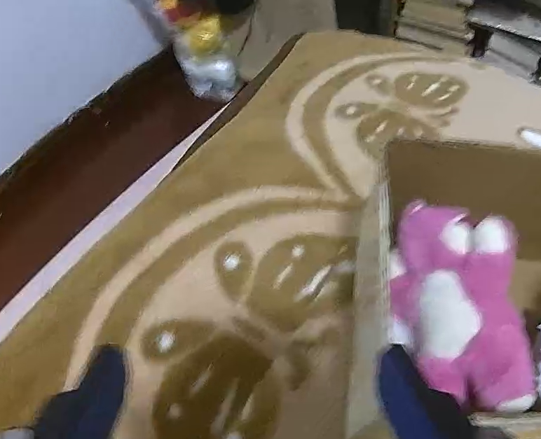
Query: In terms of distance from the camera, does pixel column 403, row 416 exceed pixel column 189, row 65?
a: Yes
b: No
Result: b
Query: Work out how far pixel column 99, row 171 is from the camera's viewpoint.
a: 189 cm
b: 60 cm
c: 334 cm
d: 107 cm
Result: d
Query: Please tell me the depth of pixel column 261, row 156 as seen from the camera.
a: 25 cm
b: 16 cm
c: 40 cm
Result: c
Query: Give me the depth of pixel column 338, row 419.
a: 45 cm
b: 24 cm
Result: b
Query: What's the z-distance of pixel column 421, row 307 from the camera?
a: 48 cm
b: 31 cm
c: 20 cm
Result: c
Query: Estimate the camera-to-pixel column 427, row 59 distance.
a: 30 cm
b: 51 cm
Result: b
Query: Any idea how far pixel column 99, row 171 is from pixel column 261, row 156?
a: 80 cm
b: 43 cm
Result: a
